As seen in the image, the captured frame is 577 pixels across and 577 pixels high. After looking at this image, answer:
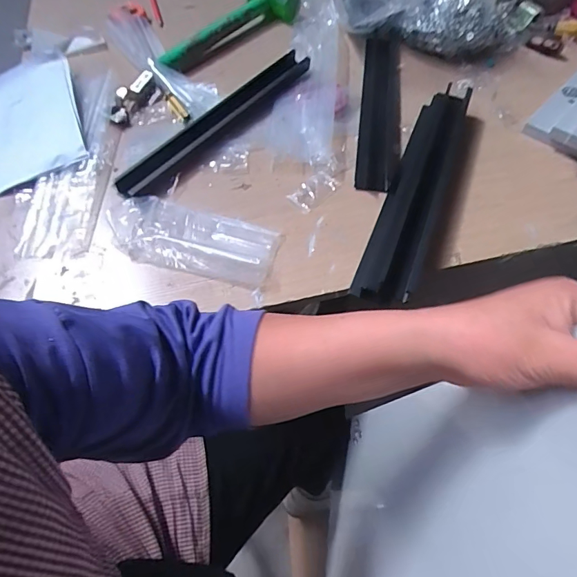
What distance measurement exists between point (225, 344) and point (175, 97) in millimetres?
516

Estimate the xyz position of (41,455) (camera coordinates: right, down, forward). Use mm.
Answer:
(-127, 86, 219)

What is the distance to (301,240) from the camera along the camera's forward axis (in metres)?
0.534

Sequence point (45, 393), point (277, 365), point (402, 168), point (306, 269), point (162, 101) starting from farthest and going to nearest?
point (162, 101), point (402, 168), point (306, 269), point (277, 365), point (45, 393)

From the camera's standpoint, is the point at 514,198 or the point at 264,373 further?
the point at 514,198

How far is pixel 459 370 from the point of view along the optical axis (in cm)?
25.5

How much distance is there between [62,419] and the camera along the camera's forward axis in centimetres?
24.7

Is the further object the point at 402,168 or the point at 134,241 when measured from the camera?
the point at 402,168

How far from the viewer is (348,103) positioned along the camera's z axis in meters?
0.679

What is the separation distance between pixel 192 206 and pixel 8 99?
42.8 cm

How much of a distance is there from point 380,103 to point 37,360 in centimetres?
64.5

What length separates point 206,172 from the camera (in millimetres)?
603

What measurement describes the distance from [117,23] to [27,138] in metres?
0.301

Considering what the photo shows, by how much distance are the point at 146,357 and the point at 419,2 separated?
76.3 cm

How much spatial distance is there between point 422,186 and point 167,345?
364 millimetres

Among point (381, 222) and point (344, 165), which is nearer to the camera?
point (381, 222)

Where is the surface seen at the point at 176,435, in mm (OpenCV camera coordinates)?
(-88, 116, 334)

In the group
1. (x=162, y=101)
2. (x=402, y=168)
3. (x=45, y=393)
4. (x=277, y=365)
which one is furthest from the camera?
(x=162, y=101)

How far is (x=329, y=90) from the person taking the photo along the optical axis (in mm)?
693

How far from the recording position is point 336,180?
592mm

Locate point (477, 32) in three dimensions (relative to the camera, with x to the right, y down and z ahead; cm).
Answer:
(31.9, -43.2, 71.9)

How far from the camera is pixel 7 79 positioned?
0.742 m

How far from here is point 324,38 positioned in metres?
0.767
